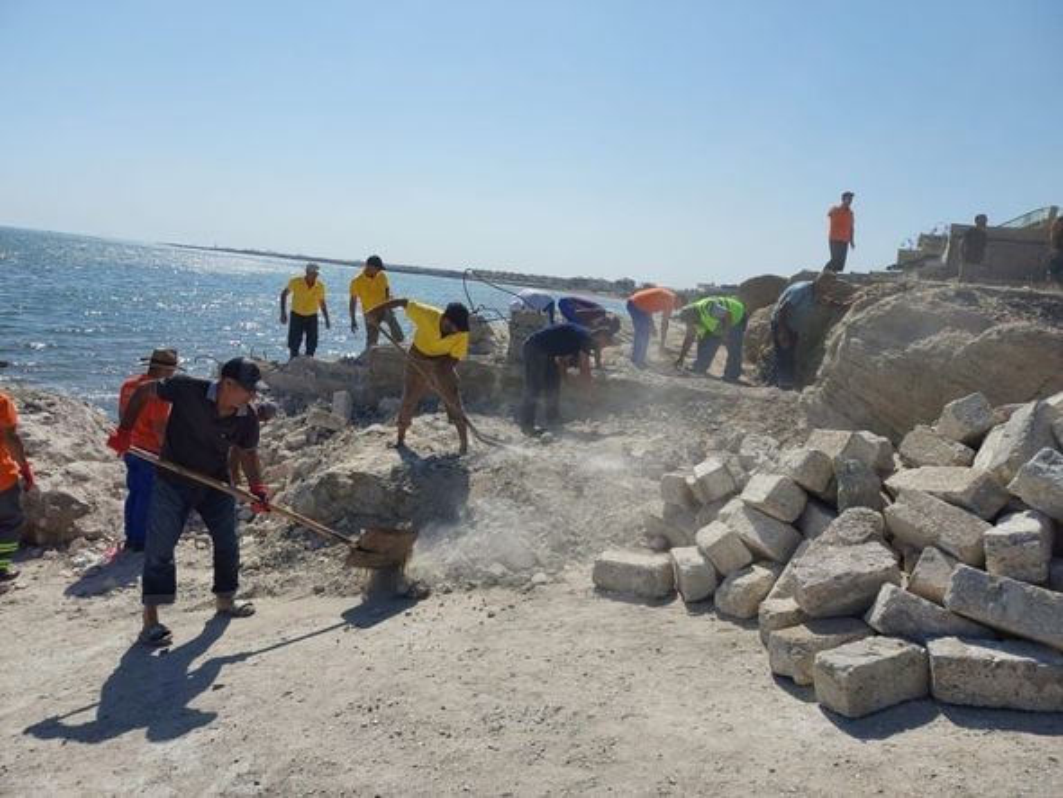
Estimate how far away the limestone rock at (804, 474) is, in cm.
456.2
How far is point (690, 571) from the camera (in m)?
4.44
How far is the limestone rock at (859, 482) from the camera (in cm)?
439.1
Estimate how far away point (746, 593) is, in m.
4.20
